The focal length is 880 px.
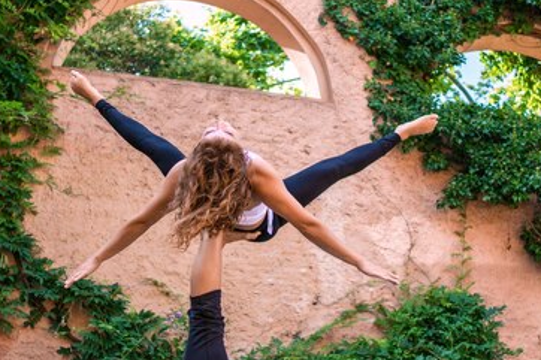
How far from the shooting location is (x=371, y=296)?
6.31 meters

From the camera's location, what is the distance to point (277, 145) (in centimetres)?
640

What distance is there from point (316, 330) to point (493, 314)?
1.26 m

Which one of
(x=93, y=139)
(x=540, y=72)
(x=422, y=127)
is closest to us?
(x=422, y=127)

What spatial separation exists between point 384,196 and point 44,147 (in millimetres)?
2506

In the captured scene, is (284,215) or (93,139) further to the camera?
(93,139)

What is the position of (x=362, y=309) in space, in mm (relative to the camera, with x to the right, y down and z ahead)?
(657, 929, 6237)

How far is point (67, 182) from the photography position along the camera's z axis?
19.1ft

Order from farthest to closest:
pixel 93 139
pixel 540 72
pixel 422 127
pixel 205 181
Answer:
pixel 540 72, pixel 93 139, pixel 422 127, pixel 205 181

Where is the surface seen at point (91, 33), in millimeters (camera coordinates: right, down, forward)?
(-2770, -2269, 13644)

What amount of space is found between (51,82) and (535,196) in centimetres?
372

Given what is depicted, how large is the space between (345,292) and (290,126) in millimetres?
1277

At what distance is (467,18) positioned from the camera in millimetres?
7142

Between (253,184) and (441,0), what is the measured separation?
3.82m

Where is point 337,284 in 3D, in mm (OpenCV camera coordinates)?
(477, 751, 6268)

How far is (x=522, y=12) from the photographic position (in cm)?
731

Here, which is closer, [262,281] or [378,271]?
[378,271]

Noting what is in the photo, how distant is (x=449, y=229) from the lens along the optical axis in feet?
21.8

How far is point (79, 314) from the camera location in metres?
5.61

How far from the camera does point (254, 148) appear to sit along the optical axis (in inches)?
249

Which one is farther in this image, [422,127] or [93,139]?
[93,139]

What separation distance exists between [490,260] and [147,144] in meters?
3.34

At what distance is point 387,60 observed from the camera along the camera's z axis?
6.79m
